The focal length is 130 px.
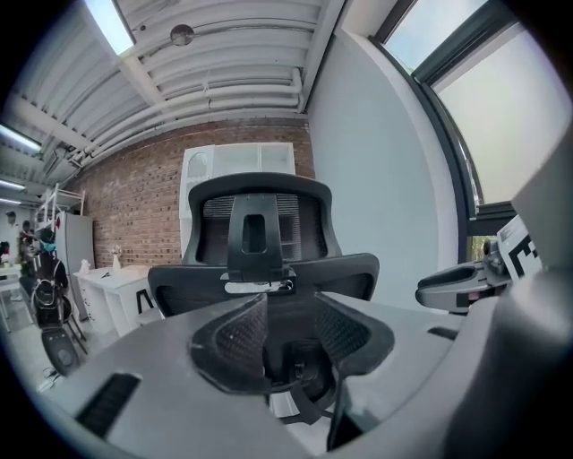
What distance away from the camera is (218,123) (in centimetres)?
132.9

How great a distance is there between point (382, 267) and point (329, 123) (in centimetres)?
121.3

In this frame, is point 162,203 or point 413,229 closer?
point 413,229

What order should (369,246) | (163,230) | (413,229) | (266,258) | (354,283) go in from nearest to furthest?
(266,258) < (354,283) < (413,229) < (369,246) < (163,230)

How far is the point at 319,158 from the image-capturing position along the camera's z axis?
1.336 meters

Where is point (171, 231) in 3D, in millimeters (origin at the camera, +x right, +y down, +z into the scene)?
(-1263, 44, 1211)

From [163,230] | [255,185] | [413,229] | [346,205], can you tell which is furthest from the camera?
[163,230]

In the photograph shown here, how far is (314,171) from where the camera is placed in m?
1.474

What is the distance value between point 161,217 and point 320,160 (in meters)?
1.851

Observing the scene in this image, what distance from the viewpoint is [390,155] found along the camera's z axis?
500 millimetres

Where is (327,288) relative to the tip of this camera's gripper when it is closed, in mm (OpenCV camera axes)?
(63, 56, 117)

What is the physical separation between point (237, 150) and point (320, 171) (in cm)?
83.8

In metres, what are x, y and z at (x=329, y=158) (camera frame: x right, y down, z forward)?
(0.377, -0.636, 1.135)

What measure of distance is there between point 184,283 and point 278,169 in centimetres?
131.2

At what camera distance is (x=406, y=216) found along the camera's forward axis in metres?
0.468

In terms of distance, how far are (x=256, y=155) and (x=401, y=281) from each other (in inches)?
52.67

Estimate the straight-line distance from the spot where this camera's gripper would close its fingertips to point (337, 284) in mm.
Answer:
161

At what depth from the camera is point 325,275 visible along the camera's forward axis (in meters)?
0.211

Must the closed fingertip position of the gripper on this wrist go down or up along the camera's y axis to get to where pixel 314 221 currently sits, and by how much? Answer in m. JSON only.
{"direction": "up", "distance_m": 0.066}

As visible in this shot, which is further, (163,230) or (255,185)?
(163,230)

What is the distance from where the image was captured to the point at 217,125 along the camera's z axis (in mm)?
1325

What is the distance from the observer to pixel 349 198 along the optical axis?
0.907 m

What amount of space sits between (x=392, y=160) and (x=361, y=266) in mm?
581

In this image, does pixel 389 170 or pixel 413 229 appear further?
pixel 389 170

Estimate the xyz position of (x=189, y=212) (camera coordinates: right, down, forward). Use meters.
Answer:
(-0.804, -0.128, 0.965)

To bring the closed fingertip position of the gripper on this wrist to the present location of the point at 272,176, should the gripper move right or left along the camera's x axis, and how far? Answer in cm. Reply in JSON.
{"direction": "left", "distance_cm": 3.3}

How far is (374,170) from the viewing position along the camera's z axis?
0.627m
